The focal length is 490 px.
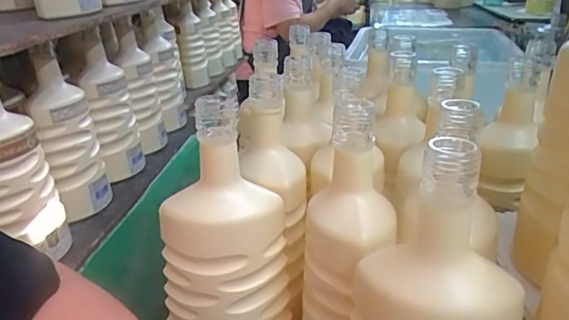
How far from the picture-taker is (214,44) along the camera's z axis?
123.1 cm

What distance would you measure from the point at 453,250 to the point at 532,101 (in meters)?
0.29

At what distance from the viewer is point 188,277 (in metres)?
0.39

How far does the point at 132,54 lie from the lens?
2.637ft

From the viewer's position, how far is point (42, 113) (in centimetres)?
60.9

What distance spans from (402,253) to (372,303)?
1.39 inches

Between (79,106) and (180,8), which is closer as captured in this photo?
(79,106)

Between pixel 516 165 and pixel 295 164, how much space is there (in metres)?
0.22

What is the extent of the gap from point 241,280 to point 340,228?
9.4 cm

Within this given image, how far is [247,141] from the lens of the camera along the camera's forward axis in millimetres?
440

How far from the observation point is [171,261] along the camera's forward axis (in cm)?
39.5

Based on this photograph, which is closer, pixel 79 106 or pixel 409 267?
pixel 409 267

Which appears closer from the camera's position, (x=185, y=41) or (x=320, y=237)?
(x=320, y=237)

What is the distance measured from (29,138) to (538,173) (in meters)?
0.51

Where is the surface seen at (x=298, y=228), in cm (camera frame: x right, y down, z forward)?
(1.3, 6.3, 45.0)

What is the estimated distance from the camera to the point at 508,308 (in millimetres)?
282

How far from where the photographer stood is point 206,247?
37.3 centimetres

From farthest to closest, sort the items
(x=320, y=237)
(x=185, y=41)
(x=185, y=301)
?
1. (x=185, y=41)
2. (x=185, y=301)
3. (x=320, y=237)

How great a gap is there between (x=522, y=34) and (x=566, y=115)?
78.8 cm

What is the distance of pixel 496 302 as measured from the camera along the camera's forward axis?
27.7 centimetres

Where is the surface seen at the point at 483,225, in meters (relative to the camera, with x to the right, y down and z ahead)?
(0.133, 0.044, 0.328)

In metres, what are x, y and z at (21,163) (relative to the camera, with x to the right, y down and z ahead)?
(-0.287, 0.004, 0.537)

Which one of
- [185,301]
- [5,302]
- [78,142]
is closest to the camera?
[5,302]
